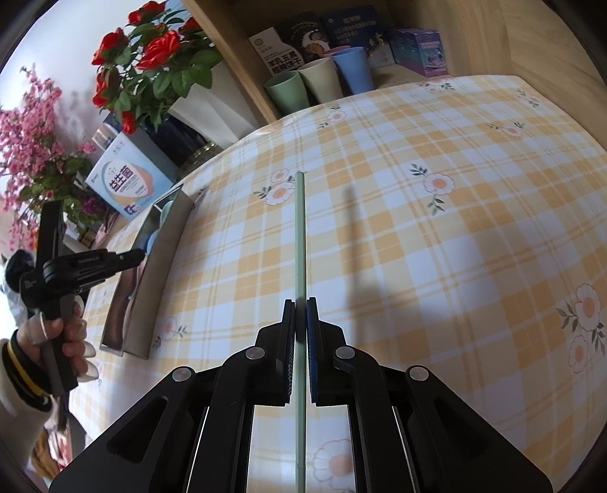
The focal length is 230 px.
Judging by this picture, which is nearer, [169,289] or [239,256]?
[239,256]

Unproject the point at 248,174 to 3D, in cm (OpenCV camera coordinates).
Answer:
(-7.8, -11.9, 34.1)

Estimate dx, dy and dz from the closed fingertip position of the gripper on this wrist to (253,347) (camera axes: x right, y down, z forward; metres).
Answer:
(-0.018, -0.001, -0.049)

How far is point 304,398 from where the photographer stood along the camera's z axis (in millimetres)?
105

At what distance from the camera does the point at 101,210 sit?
2.640ft

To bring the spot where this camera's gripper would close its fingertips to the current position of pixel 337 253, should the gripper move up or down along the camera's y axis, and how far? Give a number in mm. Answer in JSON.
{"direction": "up", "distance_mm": 35}

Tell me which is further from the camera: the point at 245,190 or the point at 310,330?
the point at 245,190

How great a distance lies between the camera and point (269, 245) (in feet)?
0.767

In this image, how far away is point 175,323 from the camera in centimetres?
23.5

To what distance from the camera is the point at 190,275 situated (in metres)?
0.269

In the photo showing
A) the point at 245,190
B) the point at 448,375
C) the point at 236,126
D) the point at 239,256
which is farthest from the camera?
the point at 236,126

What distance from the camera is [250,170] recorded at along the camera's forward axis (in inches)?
13.62

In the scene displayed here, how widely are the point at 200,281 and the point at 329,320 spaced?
6.41 inches

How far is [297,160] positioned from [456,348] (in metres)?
0.283

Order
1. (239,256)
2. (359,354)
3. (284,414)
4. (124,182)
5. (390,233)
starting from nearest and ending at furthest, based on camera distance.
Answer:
(359,354)
(284,414)
(390,233)
(239,256)
(124,182)

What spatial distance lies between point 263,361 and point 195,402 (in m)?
0.029

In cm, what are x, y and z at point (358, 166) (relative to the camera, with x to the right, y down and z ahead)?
(6.5, -9.5, 24.2)

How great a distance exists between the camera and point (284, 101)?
0.372 metres

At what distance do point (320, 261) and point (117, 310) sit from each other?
12.28 inches

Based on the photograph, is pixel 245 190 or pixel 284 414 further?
pixel 245 190

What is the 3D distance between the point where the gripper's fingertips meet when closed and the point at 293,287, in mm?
65

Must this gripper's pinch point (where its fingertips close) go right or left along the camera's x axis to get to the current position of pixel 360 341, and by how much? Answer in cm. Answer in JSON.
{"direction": "right", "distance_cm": 4.0}

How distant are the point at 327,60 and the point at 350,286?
417mm

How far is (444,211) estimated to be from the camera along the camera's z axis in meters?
0.164

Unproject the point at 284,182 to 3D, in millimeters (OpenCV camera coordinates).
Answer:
(-19, -86, 284)

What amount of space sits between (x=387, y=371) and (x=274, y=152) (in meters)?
0.346

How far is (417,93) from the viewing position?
0.951 ft
